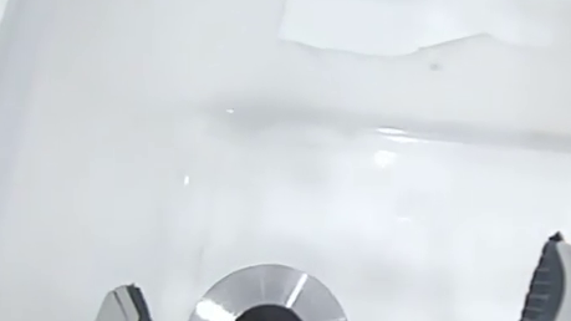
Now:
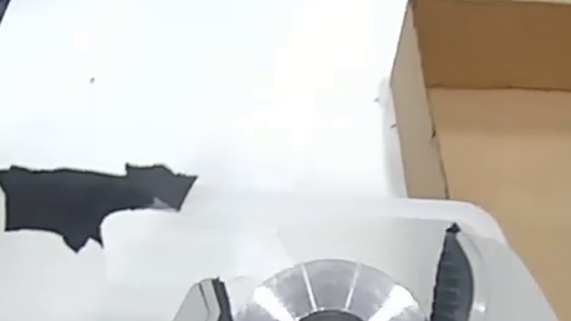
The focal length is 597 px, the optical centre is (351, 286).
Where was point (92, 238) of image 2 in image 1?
out of view
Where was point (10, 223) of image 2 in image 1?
out of view
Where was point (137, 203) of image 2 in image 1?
out of view
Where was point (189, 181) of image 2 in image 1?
out of view
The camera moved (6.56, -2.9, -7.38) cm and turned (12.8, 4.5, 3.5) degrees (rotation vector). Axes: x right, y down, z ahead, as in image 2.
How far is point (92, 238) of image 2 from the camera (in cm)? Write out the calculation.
Same point in image 1: out of view, so can't triangulate
Depth by eye ≈ 22.0 cm
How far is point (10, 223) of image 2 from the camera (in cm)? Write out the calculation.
Same point in image 1: out of view, so can't triangulate
Depth by eye ≈ 21.3 cm
